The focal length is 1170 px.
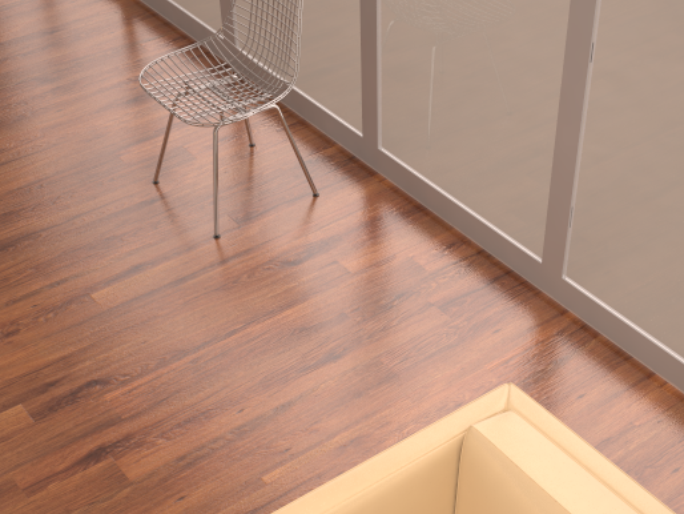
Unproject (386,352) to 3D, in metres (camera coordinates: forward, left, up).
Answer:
(3.84, -0.15, -0.31)

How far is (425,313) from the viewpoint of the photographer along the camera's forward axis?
13.1 feet

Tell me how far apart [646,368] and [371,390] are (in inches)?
35.2

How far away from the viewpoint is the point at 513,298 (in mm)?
4040

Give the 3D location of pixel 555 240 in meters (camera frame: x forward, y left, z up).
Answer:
(3.88, -0.71, 0.05)

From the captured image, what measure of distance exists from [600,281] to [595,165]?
0.40 metres

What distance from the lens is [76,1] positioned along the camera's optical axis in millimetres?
5941

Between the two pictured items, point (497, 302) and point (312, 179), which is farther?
point (312, 179)

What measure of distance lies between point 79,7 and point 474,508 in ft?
13.7

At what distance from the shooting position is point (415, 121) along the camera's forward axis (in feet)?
14.2

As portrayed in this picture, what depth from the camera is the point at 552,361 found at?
3.78 m

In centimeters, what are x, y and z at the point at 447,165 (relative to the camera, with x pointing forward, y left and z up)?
(426, -38, 32)

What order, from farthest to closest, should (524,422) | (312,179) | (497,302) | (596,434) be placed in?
(312,179) → (497,302) → (596,434) → (524,422)

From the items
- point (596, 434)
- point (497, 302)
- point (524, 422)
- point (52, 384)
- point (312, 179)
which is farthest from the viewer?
point (312, 179)

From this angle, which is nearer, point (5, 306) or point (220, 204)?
point (5, 306)

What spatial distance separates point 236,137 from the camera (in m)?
4.92

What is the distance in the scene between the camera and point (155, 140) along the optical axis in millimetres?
4912

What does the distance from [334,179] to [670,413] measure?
5.57ft

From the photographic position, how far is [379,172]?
4681 mm

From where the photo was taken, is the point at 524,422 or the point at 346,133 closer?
the point at 524,422

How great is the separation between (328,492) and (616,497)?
571 millimetres

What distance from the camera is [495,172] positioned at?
159 inches

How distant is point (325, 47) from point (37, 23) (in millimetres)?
1781
